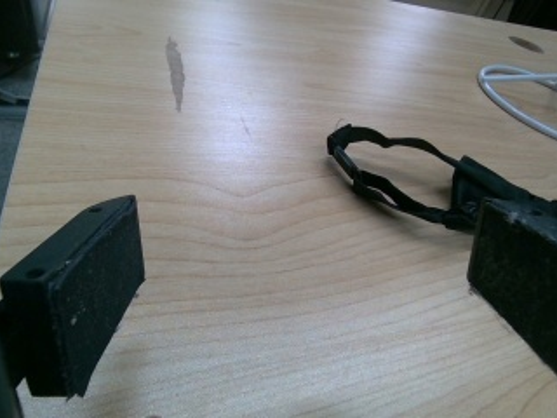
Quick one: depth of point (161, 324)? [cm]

Around 11.7 cm

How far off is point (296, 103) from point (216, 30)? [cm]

Around 10.5 cm

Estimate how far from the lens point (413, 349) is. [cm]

Around 13.5 cm

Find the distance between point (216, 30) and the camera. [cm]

Around 28.7 cm

